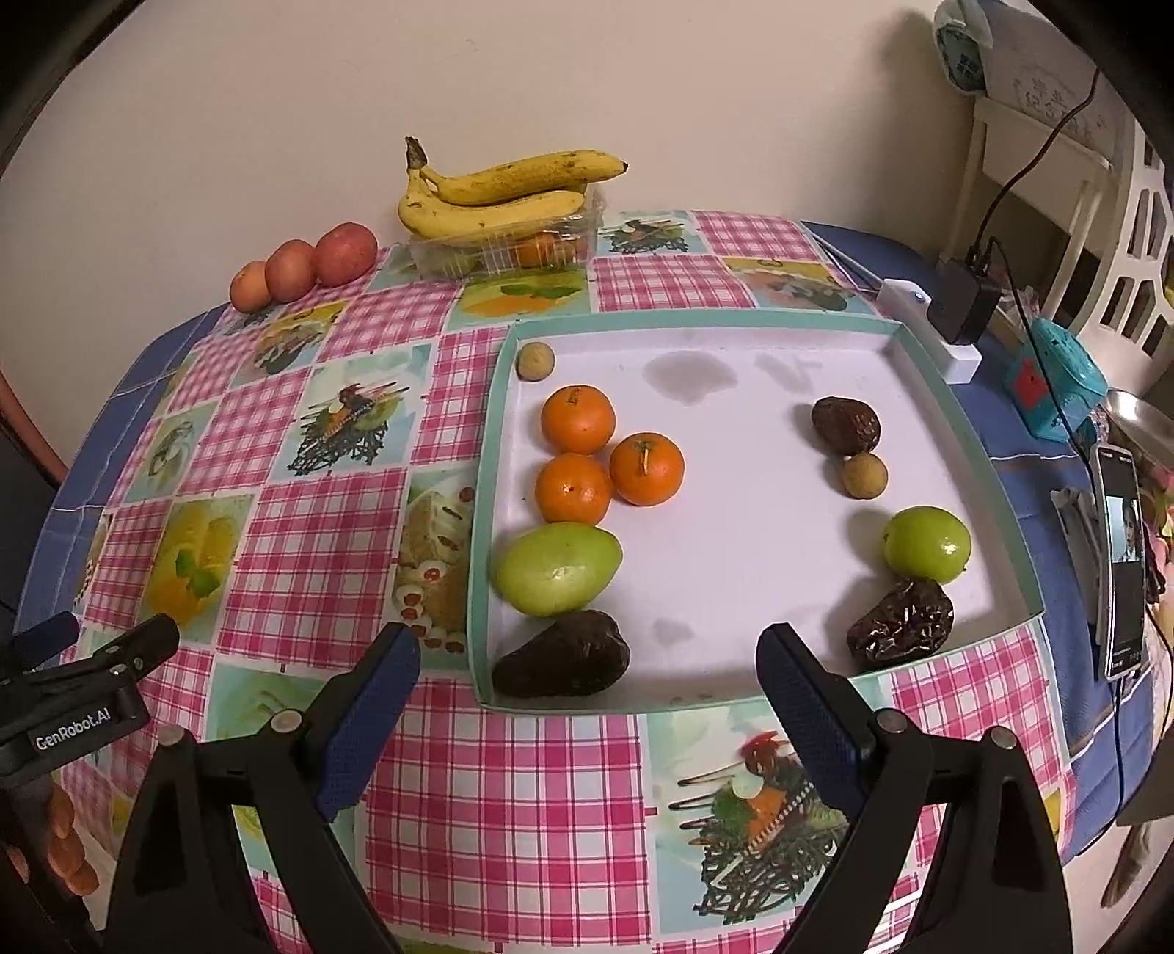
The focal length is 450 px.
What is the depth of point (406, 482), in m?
0.254
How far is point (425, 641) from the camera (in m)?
0.201
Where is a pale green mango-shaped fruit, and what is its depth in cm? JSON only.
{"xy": [555, 567], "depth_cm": 18.1}
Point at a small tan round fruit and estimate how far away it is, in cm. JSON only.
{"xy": [535, 360], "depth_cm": 27.1}
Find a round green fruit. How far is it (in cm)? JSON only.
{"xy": [926, 545], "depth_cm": 16.7}
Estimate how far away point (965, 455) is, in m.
0.213
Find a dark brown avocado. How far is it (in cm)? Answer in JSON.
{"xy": [563, 657], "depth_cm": 16.5}
